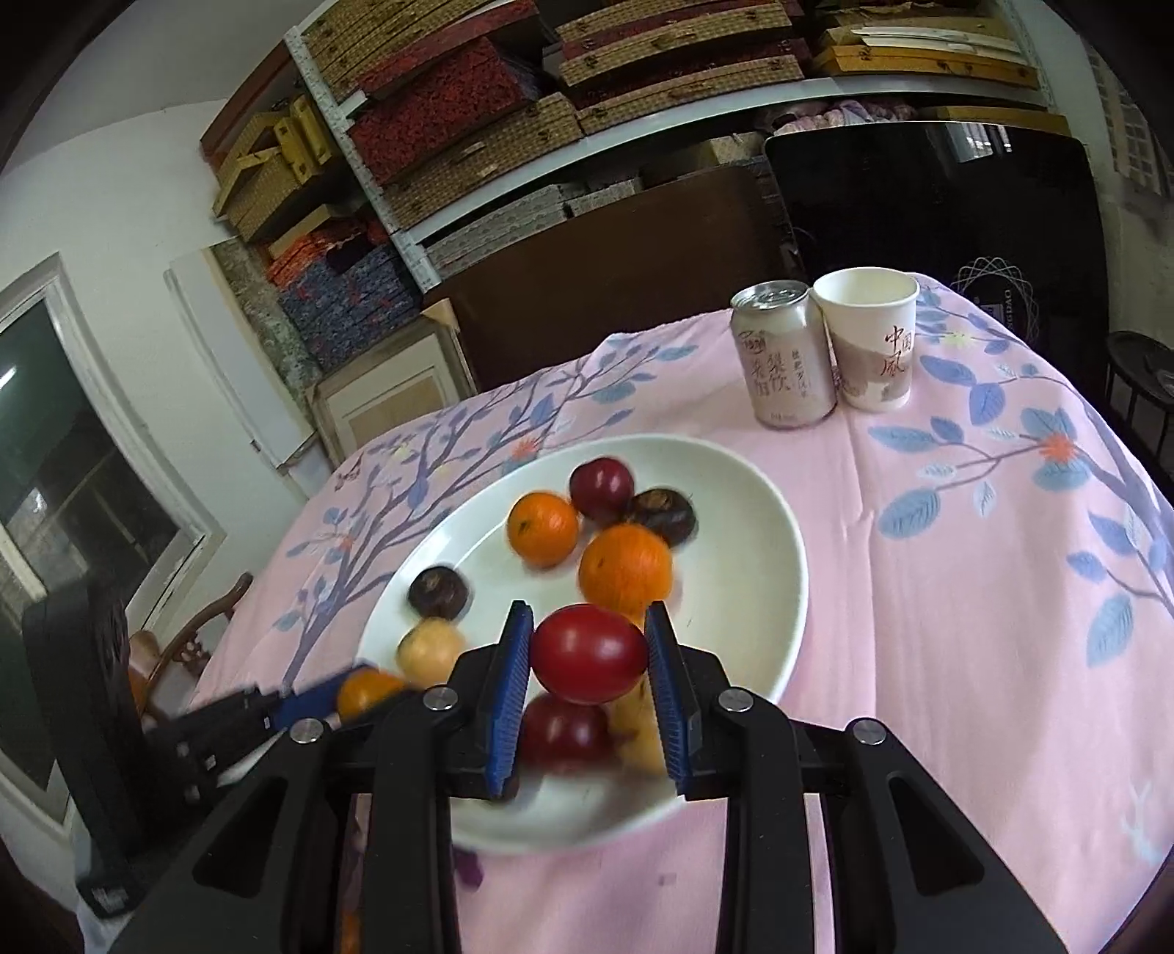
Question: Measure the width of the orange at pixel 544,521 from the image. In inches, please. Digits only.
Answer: 1.7

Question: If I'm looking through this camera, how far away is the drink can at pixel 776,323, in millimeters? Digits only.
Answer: 245

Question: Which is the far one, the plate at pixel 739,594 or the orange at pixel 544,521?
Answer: orange

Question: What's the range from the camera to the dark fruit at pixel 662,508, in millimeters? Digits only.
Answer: 244

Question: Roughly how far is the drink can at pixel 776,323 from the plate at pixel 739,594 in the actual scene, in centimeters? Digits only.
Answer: 16.4

